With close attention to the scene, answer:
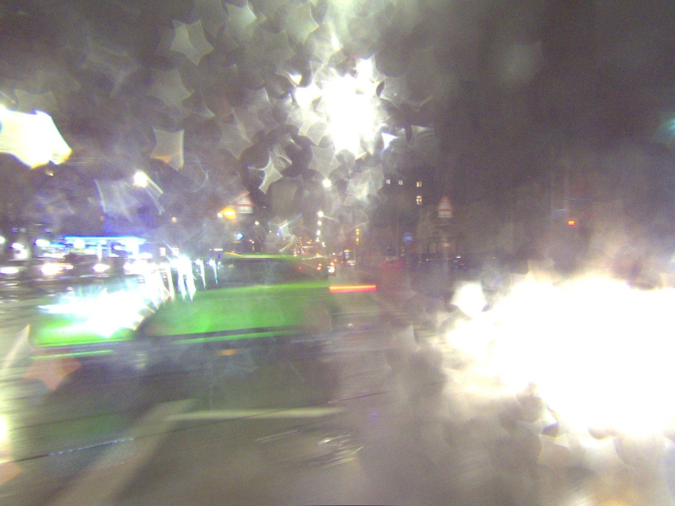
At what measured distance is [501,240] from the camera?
116 ft

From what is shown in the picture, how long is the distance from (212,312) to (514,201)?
31516 millimetres

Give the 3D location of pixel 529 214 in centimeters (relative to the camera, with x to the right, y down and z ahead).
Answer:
(1553, -300, 3311)

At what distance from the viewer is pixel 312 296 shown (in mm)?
6159

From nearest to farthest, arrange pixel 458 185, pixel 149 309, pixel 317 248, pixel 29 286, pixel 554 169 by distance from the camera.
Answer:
1. pixel 149 309
2. pixel 317 248
3. pixel 29 286
4. pixel 458 185
5. pixel 554 169

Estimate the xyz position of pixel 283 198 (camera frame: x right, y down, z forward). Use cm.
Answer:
(-273, -266, 2126)

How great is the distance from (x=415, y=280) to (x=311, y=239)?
16.5 m

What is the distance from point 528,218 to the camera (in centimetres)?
3322

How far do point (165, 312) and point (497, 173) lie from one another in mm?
34676

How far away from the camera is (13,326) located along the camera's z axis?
7.92m

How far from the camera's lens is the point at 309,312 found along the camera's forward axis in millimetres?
6150

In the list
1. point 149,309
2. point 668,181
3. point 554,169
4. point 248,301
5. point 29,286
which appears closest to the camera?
point 149,309

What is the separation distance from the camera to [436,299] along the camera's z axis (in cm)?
1256

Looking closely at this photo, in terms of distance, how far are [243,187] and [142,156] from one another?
201 inches

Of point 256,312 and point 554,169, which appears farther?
point 554,169

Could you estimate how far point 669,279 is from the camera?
13.2 feet

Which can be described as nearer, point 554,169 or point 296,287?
point 296,287

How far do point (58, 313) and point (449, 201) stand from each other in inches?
684

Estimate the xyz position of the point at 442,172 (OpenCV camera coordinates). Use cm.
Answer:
(1283, -944, 5042)

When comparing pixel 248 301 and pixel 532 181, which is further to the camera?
pixel 532 181

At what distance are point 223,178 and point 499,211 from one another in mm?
24494

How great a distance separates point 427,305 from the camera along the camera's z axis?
10968 millimetres

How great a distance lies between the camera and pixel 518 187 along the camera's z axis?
3164 cm
